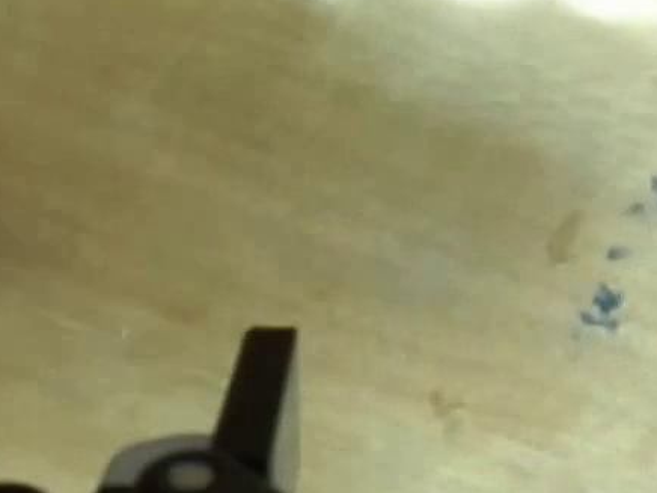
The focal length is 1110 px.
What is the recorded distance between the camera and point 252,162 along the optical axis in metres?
0.18

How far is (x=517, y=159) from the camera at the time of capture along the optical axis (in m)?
0.18

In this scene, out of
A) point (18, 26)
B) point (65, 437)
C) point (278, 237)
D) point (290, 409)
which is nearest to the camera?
point (290, 409)

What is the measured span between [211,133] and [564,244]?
6.4 centimetres

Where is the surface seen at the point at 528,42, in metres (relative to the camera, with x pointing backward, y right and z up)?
(-0.170, 0.031, 0.032)

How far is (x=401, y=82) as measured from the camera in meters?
0.17

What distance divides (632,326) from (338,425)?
58 millimetres

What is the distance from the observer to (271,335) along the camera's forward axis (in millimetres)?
152

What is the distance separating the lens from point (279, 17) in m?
0.17

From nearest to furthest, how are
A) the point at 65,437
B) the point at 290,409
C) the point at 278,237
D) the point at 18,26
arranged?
the point at 290,409
the point at 18,26
the point at 278,237
the point at 65,437

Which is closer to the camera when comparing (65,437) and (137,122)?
(137,122)

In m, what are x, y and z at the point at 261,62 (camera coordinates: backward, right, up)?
(-0.170, -0.010, 0.028)

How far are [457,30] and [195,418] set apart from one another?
8.9 cm

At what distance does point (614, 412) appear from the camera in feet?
0.70

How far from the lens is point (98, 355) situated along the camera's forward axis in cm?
19.9

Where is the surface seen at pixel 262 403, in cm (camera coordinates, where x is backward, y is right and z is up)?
(-13.3, -0.8, -1.9)

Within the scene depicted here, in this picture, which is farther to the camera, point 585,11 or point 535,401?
point 535,401

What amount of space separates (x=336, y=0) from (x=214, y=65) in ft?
0.07

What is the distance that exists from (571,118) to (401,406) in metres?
0.07

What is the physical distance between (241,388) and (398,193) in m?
0.06

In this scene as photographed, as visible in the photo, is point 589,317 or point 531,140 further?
point 589,317

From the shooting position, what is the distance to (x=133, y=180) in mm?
180

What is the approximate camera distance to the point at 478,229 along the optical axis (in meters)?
0.19
